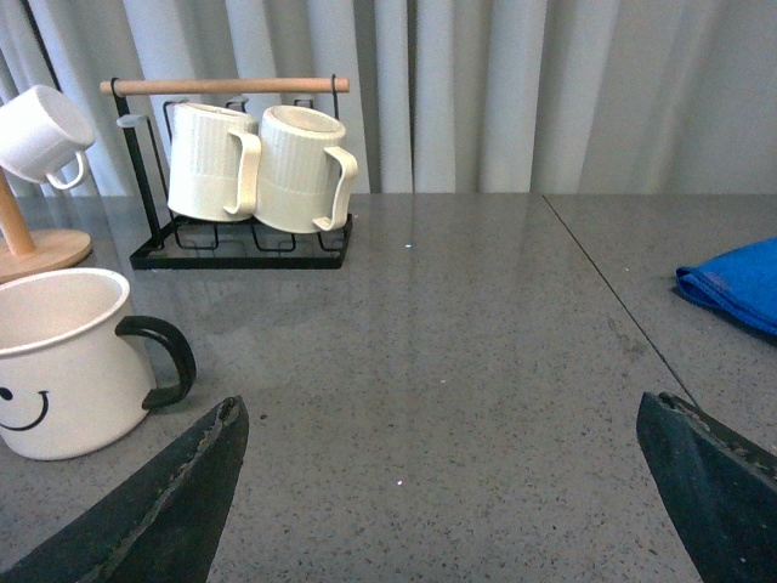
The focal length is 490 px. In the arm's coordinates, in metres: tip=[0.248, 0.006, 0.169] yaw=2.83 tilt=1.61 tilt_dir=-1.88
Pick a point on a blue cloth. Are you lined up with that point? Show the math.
Blue cloth: pixel (735, 281)
Where the gripper would land if lowered vertically: below the picture
Offset right in the picture ≈ 0.278 m
Offset up in the picture ≈ 0.286 m
Picture right, in the arm's axes = (cos(yaw), sin(yaw)) = (cos(2.83), sin(2.83)) = (-0.952, 0.307)
Picture up, in the arm's axes = (-sin(yaw), cos(yaw)) = (-0.307, -0.952)
Move = offset right × picture right + offset up × picture up = 0.278 × (-0.952, 0.307) + 0.286 × (-0.307, -0.952) = (-0.352, -0.187) m
Target = tip + move = (0.248, 0.006) + (-0.352, -0.187) = (-0.104, -0.181) m
Distance to move = √((-0.352)² + (-0.187)²) = 0.399 m
Lined up (within 0.02 m)? 0.399 ≥ 0.02, so no
